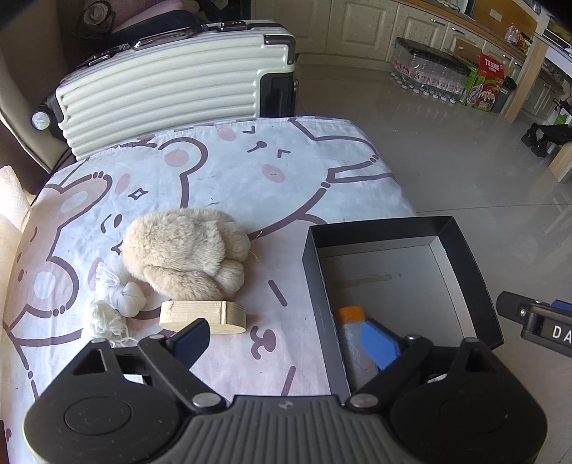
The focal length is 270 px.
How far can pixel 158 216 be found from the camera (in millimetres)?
273

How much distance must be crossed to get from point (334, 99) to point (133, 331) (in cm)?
101.2

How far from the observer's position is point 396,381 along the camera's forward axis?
0.068 m

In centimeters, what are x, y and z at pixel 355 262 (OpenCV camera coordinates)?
(8.9, 0.2, 32.7)

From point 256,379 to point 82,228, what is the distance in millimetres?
356

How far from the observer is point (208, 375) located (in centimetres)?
25.7

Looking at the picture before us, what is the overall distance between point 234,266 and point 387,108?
0.984 meters

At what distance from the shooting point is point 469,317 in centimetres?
27.6

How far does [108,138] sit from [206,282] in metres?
0.415

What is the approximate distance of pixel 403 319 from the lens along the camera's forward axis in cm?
29.6

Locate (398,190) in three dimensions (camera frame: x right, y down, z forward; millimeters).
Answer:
(188, -118, 407)

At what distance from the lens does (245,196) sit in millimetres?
375

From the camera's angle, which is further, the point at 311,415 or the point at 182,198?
the point at 182,198

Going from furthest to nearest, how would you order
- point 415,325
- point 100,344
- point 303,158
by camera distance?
point 303,158 > point 415,325 > point 100,344

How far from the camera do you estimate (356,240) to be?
30.7cm

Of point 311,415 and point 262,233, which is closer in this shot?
point 311,415

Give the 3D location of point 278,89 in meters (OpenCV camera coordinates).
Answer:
(-0.013, -0.329, 0.434)

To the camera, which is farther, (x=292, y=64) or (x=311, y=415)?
(x=292, y=64)

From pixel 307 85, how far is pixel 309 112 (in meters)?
0.256

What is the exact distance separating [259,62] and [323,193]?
0.884ft

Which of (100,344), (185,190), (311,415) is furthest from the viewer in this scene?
(185,190)

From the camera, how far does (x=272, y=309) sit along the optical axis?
295mm

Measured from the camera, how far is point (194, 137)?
1.429ft
